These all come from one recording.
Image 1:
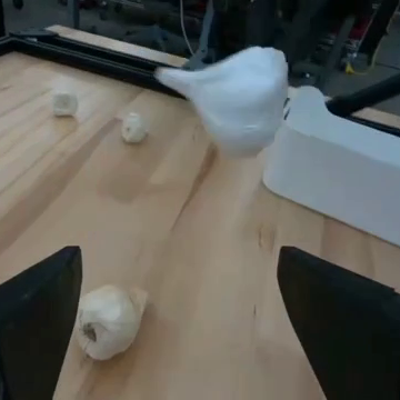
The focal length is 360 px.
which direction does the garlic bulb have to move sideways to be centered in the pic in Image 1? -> right
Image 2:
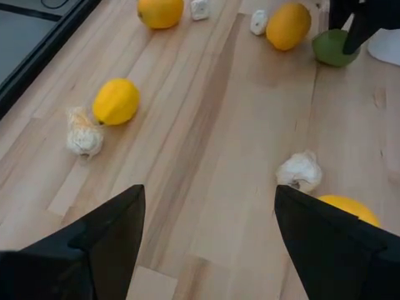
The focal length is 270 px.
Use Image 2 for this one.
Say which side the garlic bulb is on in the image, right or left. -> right
